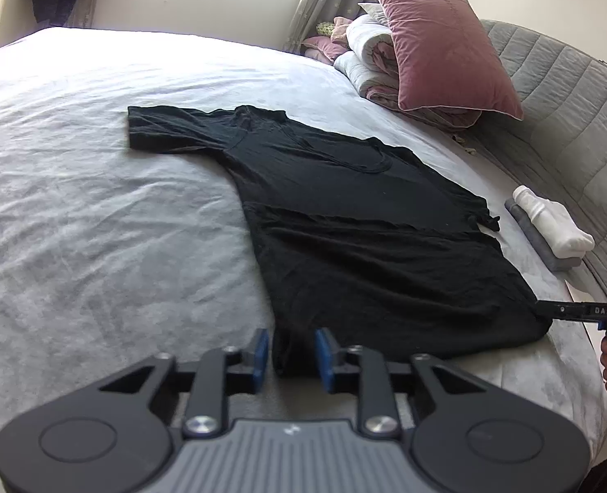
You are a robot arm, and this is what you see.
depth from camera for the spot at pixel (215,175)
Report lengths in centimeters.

28.7 centimeters

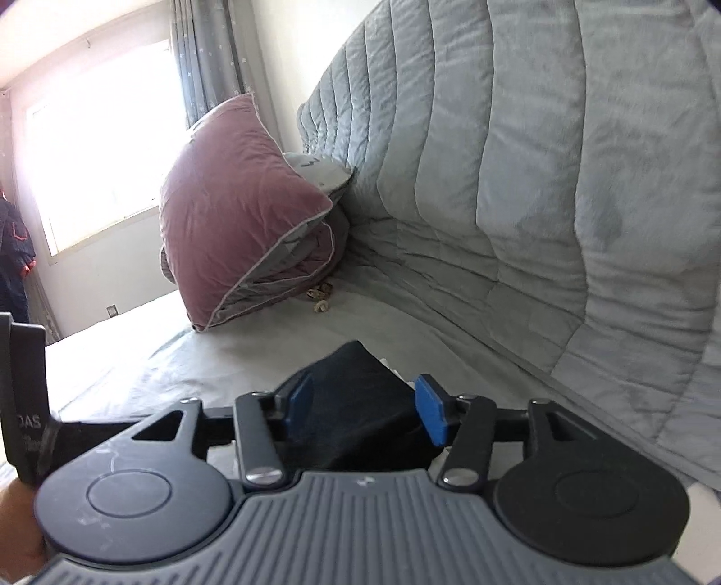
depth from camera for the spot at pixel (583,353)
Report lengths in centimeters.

27.3 centimeters

